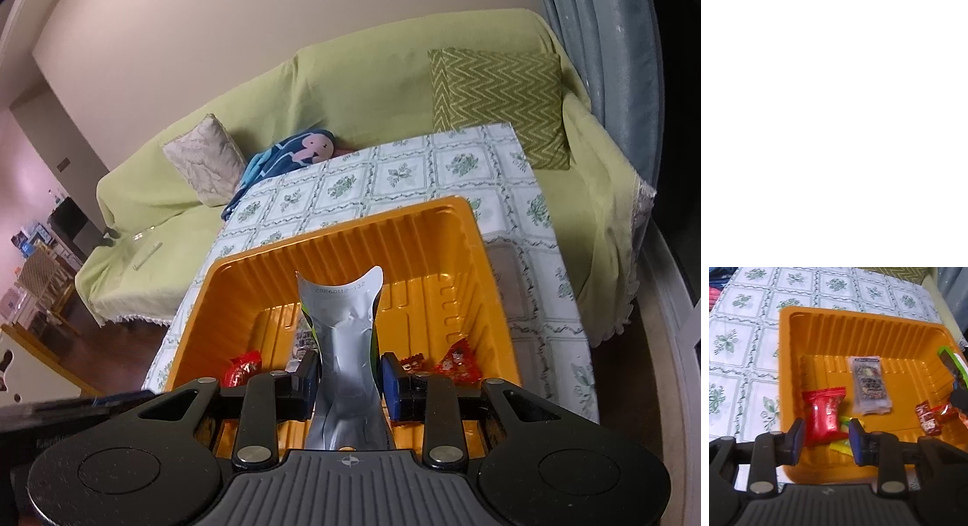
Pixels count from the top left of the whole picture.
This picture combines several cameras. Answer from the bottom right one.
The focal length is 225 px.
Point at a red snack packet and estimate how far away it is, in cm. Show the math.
Location: (826, 413)
Edge pixels: (824, 388), (827, 443)
Size in the image = √((827 − 824)² + (443 − 388)²) = 55 px
Physical size ≈ 6.2 cm
Depth = focal length × physical size / size in the image = 225 × 6.2 / 55 = 25.4 cm
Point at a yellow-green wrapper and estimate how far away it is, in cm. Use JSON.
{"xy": [842, 443], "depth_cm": 24.2}
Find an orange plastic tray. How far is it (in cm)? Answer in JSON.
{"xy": [864, 325], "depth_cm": 31.0}
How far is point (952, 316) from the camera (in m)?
0.855
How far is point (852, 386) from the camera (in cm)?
30.6
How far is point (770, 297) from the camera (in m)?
0.387
